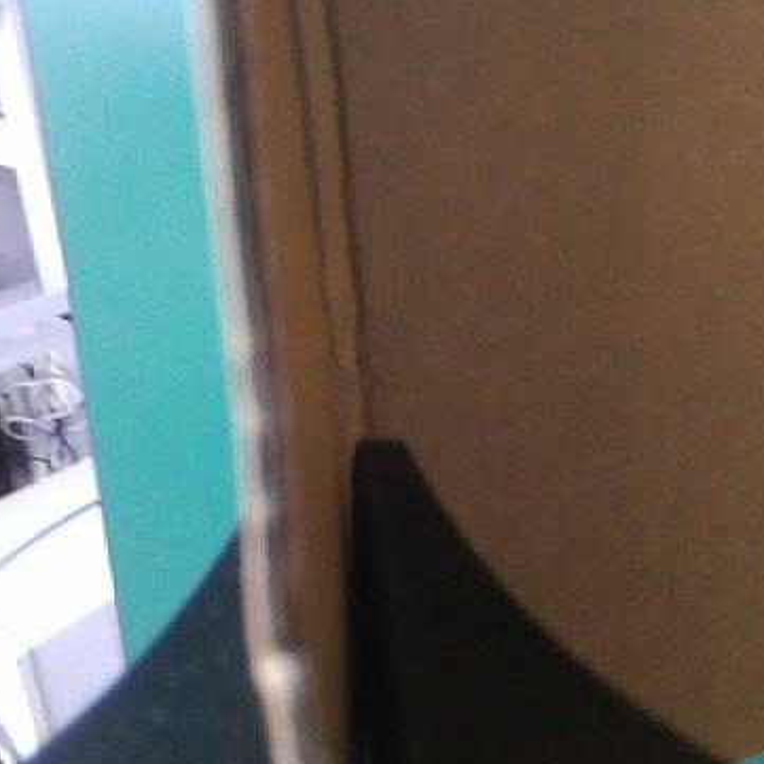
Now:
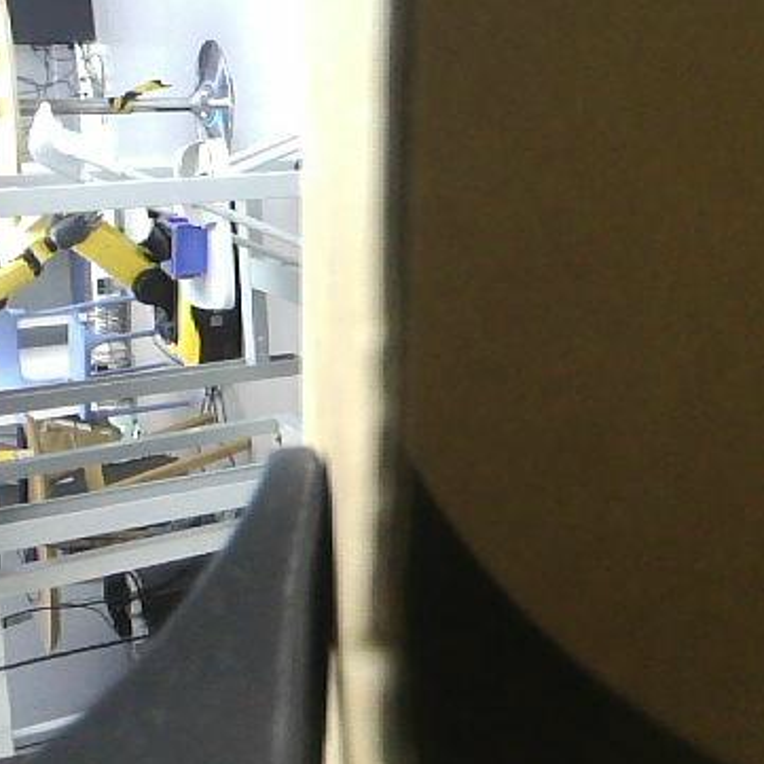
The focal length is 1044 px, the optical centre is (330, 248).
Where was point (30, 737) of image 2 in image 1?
out of view
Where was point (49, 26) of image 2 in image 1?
out of view
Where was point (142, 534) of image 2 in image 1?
out of view
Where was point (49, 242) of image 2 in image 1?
out of view
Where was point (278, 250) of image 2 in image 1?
out of view
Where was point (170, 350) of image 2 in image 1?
out of view
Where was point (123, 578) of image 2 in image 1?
out of view
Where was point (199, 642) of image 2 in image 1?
on the gripper
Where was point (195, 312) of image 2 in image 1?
out of view
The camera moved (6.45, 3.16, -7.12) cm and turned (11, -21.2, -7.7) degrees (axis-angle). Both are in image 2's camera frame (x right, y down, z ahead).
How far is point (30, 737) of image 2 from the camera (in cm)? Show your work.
In image 1: out of view, so can't triangulate
Estimated depth ~ 263.8 cm
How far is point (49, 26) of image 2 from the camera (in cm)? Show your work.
In image 1: out of view, so can't triangulate
Estimated depth ~ 529.0 cm
